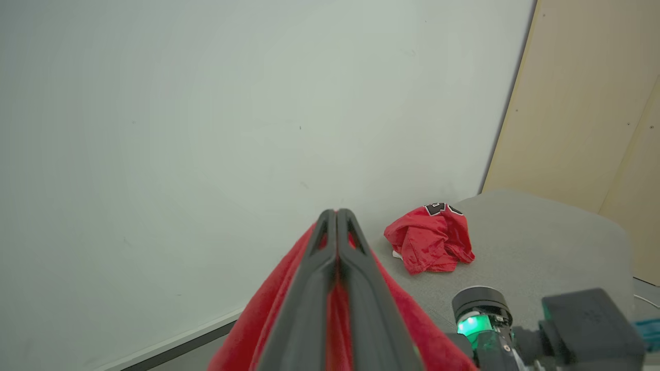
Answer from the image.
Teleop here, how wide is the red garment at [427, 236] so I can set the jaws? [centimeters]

I'd estimate 15.3 centimeters.

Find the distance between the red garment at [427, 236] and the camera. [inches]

Close to 20.6 inches.

